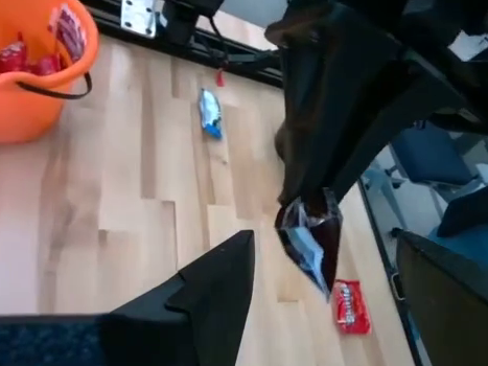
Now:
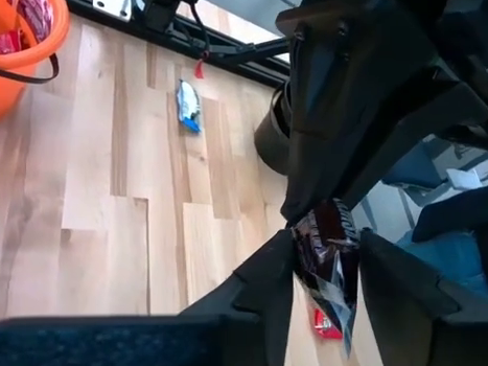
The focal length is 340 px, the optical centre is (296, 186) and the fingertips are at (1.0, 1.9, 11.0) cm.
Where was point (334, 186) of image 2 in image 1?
[323, 176]
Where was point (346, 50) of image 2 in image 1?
[324, 54]
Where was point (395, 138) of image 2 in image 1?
[376, 129]
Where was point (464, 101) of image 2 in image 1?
[437, 90]
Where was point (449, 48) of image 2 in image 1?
[418, 42]
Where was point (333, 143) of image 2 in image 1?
[316, 133]
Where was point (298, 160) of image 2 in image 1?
[290, 155]
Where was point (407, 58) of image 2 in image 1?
[373, 53]
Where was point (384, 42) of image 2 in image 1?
[350, 41]
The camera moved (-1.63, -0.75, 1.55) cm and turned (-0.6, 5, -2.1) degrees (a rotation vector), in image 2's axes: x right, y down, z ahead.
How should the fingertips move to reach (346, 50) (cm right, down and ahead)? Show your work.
In image 1: (324, 54)
Lens distortion: small
With the camera's turn undone = (324, 54) rotated by (0.6, -5, 2.1) degrees = (299, 51)
Shift in x = 299 - 346 = -47 px
Pixels from centre = 299 - 296 = 3 px
Depth = (focal length * move right - pixels from centre * move ahead) / shift = (340 * (-1.63) - 3 * 1.55) / (-47) = (-554.2 - 4.65) / (-47) = -558.85 / (-47) = 11.9 cm
Right of the camera = (x - centre x) * depth / focal length = (346 - 296) * 11.9 / 340 = 1.8 cm
Down from the camera = (y - centre y) * depth / focal length = (50 - 186) * 11.9 / 340 = -4.8 cm
Offset = (right, down, depth) - fingertips = (1.8, -4.8, 11.9) - (1.0, 1.9, 11.0) = (0.8, -6.7, 0.9) cm
Is that point where the fingertips would close? no
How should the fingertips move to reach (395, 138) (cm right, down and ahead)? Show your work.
In image 1: (376, 129)
Lens distortion: small
With the camera's turn undone = (376, 129) rotated by (0.6, -5, 2.1) degrees = (347, 129)
Shift in x = 347 - 395 = -48 px
Pixels from centre = 347 - 296 = 51 px
Depth = (focal length * move right - pixels from centre * move ahead) / shift = (340 * (-1.63) - 51 * 1.55) / (-48) = (-554.2 - 79.05) / (-48) = -633.25 / (-48) = 13.2 cm
Right of the camera = (x - centre x) * depth / focal length = (395 - 296) * 13.2 / 340 = 3.8 cm
Down from the camera = (y - centre y) * depth / focal length = (138 - 186) * 13.2 / 340 = -1.9 cm
Offset = (right, down, depth) - fingertips = (3.8, -1.9, 13.2) - (1.0, 1.9, 11.0) = (2.8, -3.8, 2.2) cm
Is that point where the fingertips would close? no
